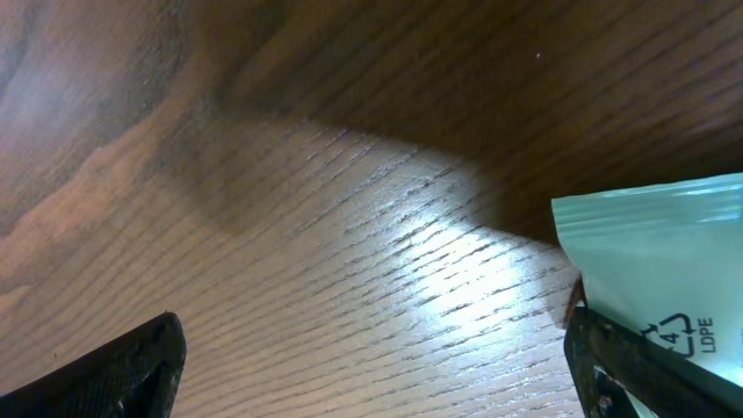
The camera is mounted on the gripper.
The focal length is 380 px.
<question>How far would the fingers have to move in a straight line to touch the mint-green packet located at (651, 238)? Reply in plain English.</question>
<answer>Right now, the mint-green packet is 6.8 centimeters from the gripper tips.</answer>
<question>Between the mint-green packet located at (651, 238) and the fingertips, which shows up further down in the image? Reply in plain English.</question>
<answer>In the image, the fingertips appear further down.</answer>
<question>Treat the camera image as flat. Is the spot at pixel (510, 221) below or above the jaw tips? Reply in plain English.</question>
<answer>The spot at pixel (510, 221) appears above the jaw tips in the camera image.</answer>
